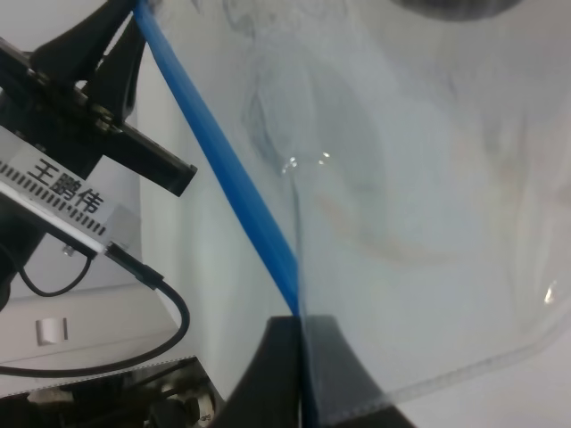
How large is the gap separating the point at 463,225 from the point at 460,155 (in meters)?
0.032

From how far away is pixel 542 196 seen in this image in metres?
0.220

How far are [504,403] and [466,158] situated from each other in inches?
4.36

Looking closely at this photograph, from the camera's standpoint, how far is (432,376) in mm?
278

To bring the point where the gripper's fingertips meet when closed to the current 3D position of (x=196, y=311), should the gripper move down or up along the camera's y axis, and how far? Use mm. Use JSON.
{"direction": "down", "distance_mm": 79}

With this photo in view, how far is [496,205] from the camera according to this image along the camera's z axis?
9.39 inches

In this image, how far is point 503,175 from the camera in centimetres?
23.4

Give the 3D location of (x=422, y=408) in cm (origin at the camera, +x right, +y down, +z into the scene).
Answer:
(7.0, 10.1, 28.6)

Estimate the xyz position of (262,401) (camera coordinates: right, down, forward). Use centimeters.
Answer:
(-0.4, 2.8, 8.3)

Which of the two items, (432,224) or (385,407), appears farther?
(432,224)

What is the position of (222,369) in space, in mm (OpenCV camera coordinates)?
(-66, 158, 557)

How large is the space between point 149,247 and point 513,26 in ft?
2.035

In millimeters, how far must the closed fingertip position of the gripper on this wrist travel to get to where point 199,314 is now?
500

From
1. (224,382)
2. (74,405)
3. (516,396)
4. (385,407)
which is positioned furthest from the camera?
(74,405)

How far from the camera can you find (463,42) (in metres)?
0.246

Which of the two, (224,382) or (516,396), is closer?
(516,396)

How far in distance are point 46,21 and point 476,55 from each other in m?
0.614

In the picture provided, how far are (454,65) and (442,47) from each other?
1.1cm

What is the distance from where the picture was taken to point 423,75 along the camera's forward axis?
26.8 cm

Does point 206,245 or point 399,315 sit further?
point 206,245

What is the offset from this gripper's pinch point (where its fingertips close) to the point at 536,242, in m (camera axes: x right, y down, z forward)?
(0.099, -0.019, 0.104)

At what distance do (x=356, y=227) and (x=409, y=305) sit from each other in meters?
0.056

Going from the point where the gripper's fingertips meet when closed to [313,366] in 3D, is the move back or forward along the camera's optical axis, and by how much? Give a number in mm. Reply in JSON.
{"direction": "back", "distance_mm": 24}

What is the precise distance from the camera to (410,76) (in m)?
0.276

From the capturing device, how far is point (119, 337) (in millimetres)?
1345

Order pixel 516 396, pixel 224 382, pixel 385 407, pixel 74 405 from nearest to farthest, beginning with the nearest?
pixel 385 407 < pixel 516 396 < pixel 224 382 < pixel 74 405

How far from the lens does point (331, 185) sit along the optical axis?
1.106 feet
